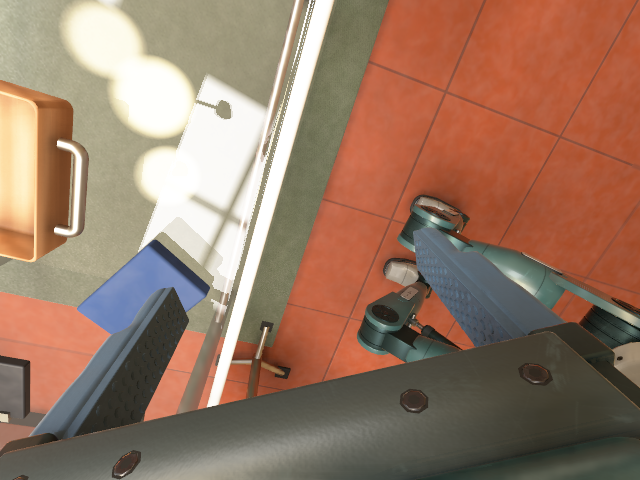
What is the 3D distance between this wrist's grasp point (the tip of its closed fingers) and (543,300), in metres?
0.642

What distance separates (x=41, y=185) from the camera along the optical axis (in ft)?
1.007

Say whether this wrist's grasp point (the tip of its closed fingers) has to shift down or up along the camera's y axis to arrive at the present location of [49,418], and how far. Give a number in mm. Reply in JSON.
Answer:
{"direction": "down", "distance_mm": 31}

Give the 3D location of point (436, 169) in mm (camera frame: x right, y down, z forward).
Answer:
(407, -246, 1135)

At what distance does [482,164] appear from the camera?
114.0 cm

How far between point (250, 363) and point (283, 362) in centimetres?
15.3

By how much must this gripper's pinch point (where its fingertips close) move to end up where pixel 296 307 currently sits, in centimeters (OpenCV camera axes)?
(-8.4, 25.5, 116.1)

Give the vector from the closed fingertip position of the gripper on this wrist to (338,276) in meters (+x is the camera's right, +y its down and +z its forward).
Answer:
(0.083, 0.126, 1.120)

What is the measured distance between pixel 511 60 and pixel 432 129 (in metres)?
0.305

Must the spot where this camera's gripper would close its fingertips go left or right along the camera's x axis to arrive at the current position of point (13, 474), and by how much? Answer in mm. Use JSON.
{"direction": "left", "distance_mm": 45}

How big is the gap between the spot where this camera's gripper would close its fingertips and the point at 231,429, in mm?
95

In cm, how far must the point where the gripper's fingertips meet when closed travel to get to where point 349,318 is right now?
124.7

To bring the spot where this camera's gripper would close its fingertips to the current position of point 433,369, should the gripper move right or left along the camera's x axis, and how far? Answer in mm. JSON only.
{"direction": "right", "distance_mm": 31}

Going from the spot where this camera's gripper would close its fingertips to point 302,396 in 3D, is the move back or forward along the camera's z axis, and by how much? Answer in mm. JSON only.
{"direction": "back", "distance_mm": 91}

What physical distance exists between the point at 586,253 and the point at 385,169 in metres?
0.922

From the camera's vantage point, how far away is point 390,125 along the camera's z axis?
1067 mm

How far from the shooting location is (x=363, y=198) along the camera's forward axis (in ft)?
3.794

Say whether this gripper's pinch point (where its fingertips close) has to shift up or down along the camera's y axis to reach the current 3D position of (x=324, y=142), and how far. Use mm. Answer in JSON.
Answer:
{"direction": "up", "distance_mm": 335}

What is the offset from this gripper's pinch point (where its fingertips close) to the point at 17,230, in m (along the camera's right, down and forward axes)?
(-0.329, -0.028, 0.213)

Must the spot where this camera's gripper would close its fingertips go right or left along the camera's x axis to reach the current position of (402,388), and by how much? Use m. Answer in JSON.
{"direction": "right", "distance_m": 0.025}
